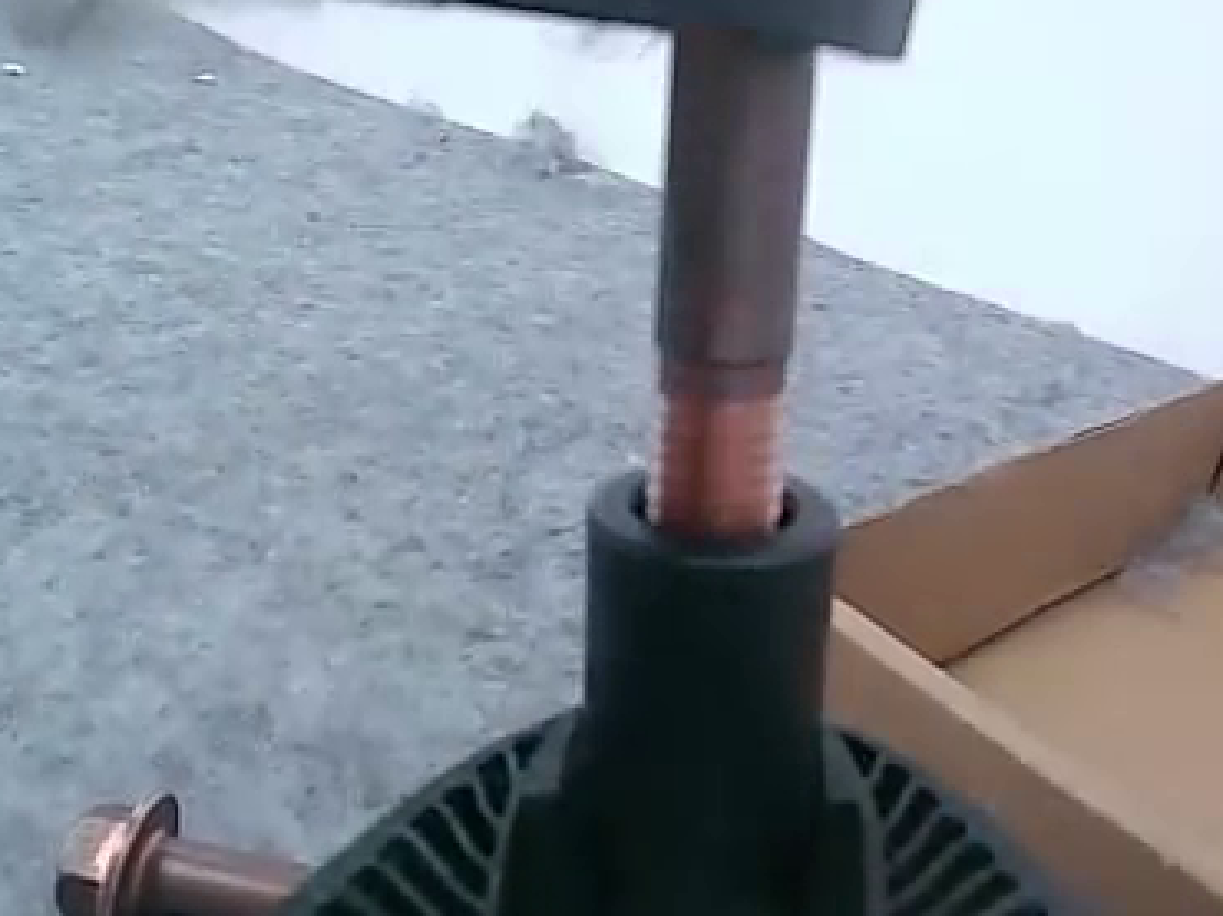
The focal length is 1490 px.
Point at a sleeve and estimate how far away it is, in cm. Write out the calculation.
Position in the image: (709, 649)
Edge pixels: (581, 707), (820, 738)
Apparent span = sqrt((820 - 581)**2 + (738 - 707)**2) = 241 px
Real span ~ 1.8 cm
Distance = focal length * real span / apparent span = 1490 * 1.8 / 241 = 11.1 cm
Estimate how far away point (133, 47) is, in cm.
59.6
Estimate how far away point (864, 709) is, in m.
0.215
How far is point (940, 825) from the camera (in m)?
0.107
